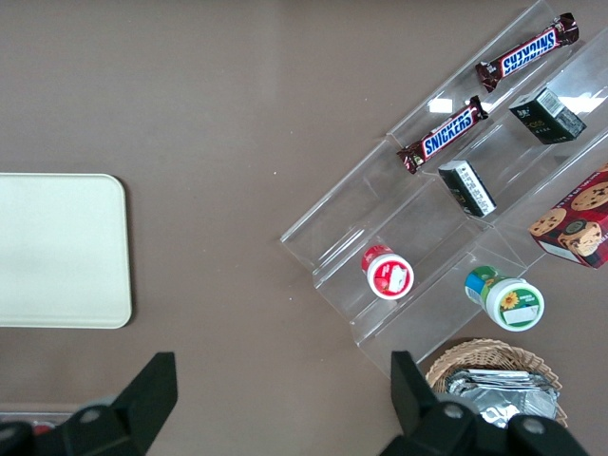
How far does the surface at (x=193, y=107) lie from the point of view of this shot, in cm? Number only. 57.4
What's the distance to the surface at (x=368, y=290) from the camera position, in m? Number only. 0.587
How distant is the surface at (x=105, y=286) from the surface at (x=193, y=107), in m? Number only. 0.321
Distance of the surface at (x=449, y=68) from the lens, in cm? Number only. 55.9
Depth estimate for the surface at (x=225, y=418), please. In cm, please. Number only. 65.1
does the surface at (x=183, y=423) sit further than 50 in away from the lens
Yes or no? No.
